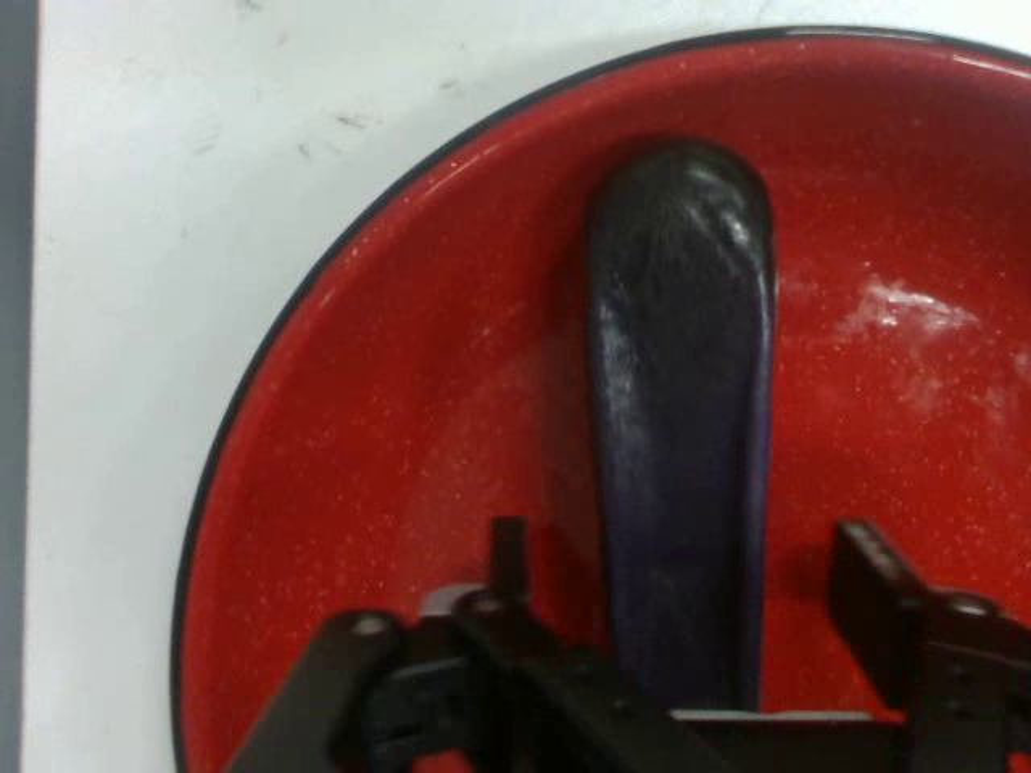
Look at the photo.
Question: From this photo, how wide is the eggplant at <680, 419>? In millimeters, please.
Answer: 34mm

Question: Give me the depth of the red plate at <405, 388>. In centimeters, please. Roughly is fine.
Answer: 23cm

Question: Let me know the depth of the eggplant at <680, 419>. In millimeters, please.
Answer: 192mm

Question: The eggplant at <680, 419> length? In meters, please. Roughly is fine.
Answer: 0.11m

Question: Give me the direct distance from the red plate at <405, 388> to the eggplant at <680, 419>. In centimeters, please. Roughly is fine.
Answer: 7cm

